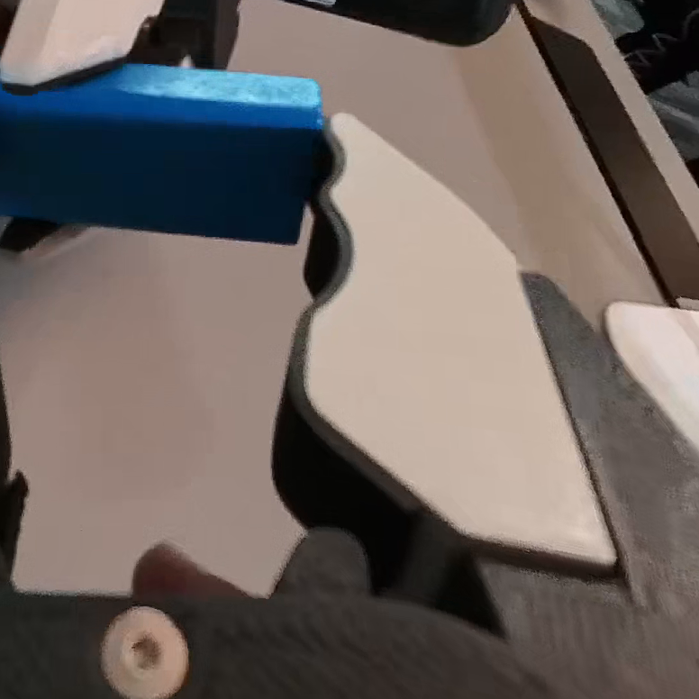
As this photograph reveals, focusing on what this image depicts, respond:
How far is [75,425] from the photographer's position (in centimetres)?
21.9

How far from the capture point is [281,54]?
36.1cm

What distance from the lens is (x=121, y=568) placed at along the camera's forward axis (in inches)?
8.61

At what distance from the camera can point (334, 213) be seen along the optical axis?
0.103 m

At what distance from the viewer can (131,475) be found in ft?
0.751

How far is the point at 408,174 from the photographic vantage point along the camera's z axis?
0.371 feet

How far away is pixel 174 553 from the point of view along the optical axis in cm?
23.2

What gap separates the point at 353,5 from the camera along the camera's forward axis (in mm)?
219
